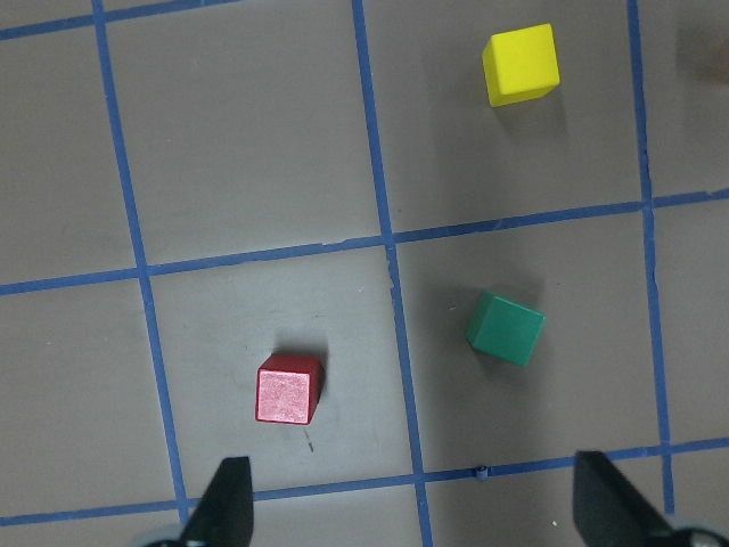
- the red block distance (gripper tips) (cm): 31.4
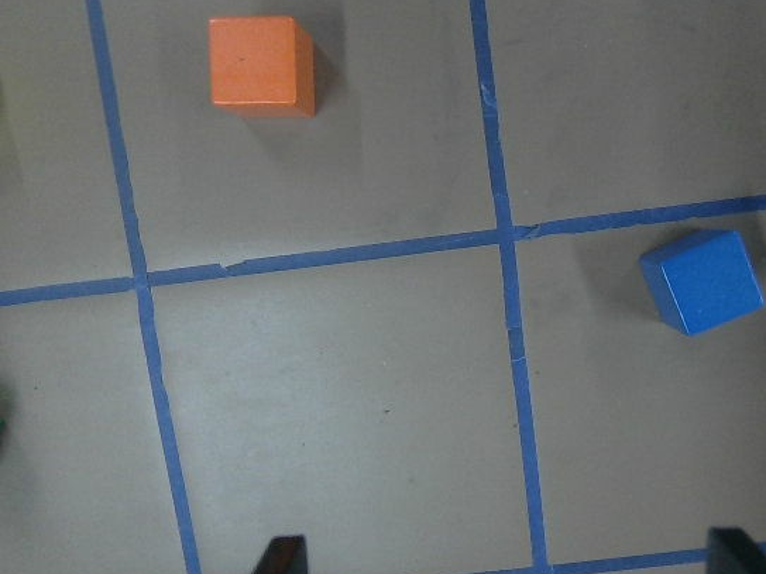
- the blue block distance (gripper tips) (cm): 27.0
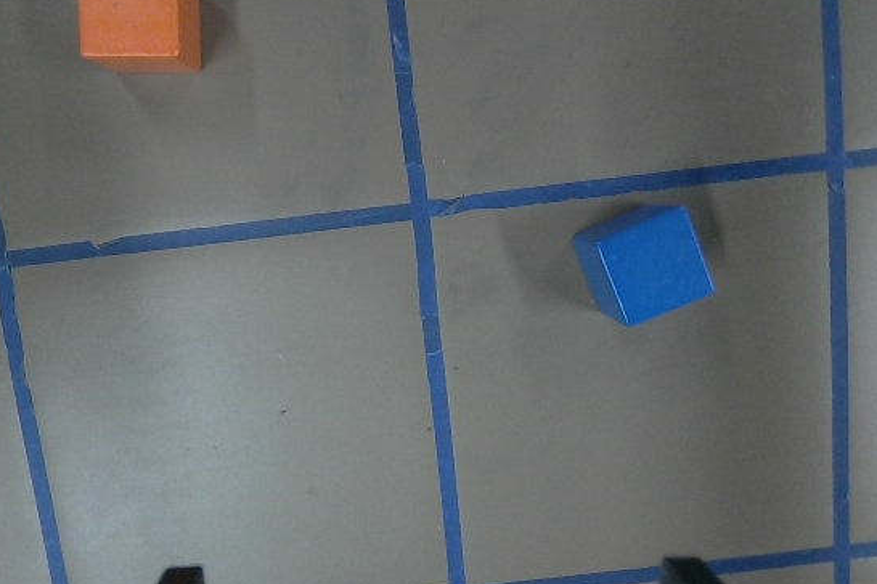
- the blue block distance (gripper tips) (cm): 26.9
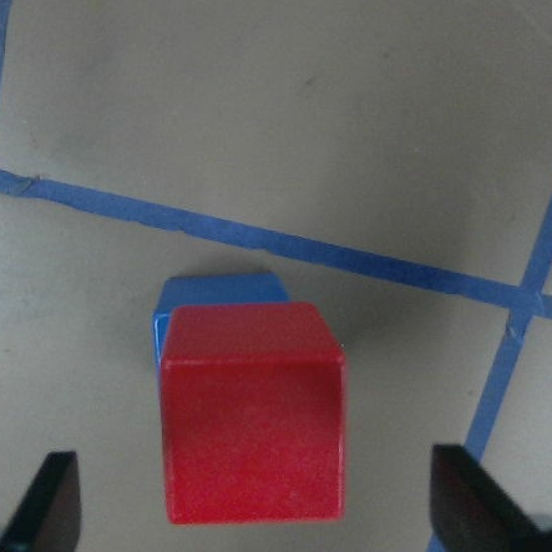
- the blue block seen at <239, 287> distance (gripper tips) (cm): 7.9
